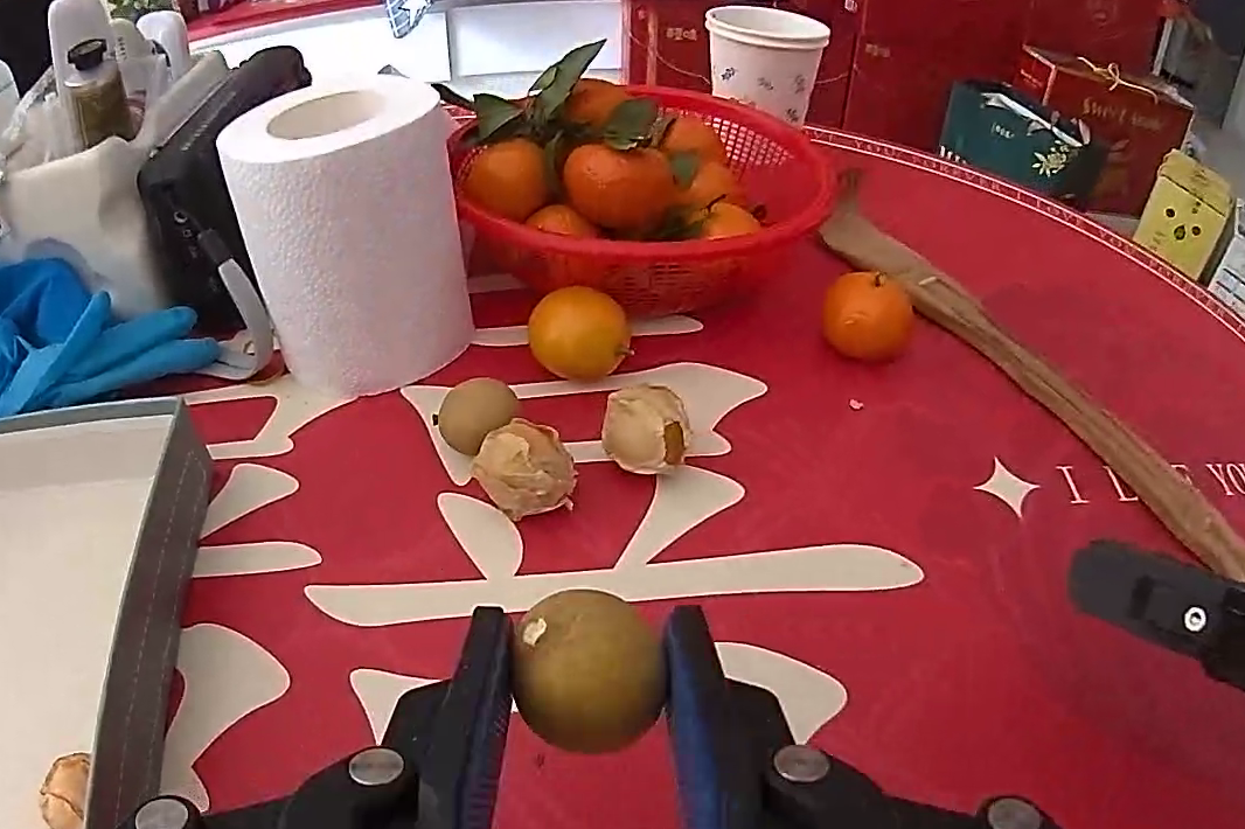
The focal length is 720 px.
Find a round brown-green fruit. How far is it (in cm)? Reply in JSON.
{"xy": [591, 671], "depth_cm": 10.7}
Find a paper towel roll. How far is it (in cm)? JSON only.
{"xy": [339, 176], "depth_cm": 19.8}
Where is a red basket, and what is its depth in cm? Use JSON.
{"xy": [786, 176], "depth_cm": 31.2}
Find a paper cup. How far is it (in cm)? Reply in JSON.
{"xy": [766, 55], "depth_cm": 33.9}
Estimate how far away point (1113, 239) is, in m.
0.367
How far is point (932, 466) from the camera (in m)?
0.237
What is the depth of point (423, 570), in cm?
21.2
